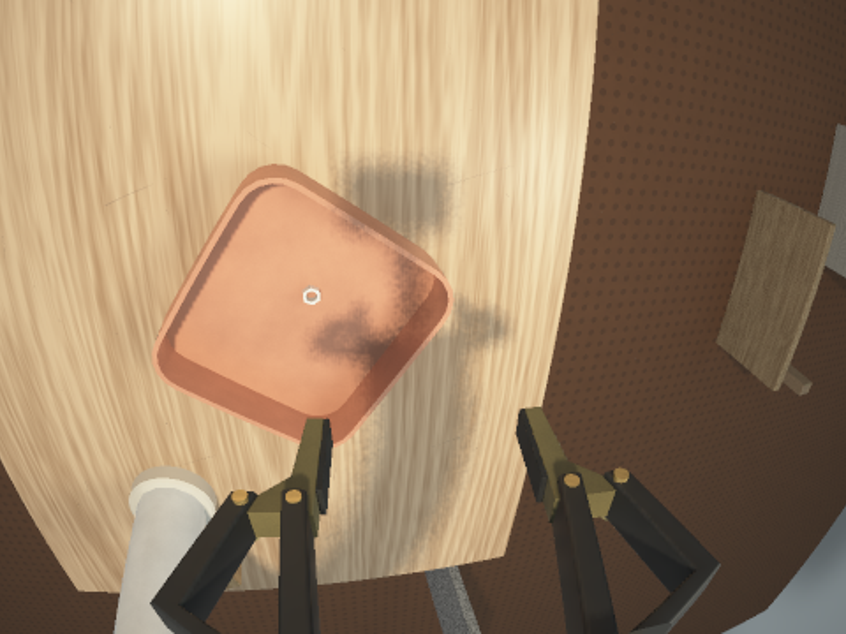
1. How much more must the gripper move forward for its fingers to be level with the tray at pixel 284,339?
23.4 centimetres
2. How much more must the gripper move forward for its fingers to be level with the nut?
23.4 centimetres
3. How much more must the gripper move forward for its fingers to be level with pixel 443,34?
26.1 centimetres
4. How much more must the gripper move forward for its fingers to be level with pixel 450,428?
25.9 centimetres
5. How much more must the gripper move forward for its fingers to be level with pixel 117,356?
21.3 centimetres
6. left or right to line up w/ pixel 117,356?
Left
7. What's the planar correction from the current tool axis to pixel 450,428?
Right by 5.2 centimetres / down by 23.1 centimetres
